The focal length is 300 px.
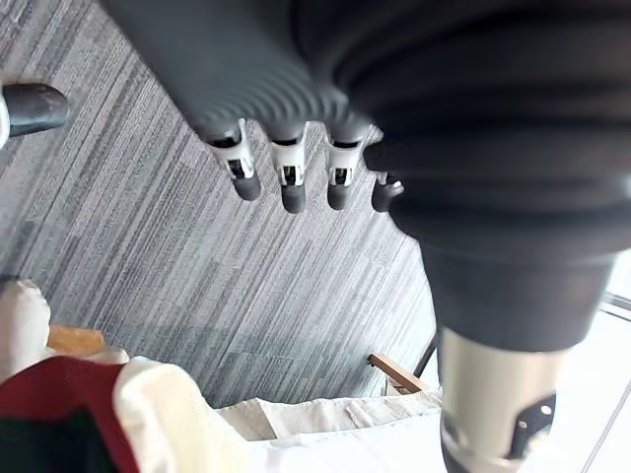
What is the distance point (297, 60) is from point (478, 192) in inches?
1.93

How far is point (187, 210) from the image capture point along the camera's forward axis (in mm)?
660

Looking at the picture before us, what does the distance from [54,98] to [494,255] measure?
637mm

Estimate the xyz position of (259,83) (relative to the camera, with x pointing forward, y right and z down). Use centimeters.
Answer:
(7.8, -1.7, -4.3)

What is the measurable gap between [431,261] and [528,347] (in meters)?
0.025

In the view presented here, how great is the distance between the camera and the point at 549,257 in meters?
0.053

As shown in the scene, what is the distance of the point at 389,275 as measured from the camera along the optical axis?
4.320 ft

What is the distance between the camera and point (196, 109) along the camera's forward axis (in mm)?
93

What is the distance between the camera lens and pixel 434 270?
0.071 metres

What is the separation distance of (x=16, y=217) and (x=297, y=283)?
65.2 cm

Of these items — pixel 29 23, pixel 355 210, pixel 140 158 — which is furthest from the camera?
pixel 355 210

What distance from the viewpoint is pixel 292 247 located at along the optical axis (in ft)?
2.925

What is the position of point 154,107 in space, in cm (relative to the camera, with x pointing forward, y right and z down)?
(55.6, -31.6, -25.8)

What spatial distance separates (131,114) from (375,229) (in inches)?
32.92

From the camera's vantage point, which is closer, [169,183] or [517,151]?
[517,151]

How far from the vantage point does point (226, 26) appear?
0.062 meters

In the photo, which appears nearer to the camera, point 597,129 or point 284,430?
point 597,129

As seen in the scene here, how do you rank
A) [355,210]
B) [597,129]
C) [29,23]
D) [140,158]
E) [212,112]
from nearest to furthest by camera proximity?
[597,129], [212,112], [29,23], [140,158], [355,210]

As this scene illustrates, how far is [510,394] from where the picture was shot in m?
0.064

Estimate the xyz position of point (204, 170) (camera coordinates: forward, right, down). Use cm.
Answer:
(65.5, -26.2, -16.6)

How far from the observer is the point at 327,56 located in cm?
6.2

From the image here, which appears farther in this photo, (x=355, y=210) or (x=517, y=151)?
(x=355, y=210)
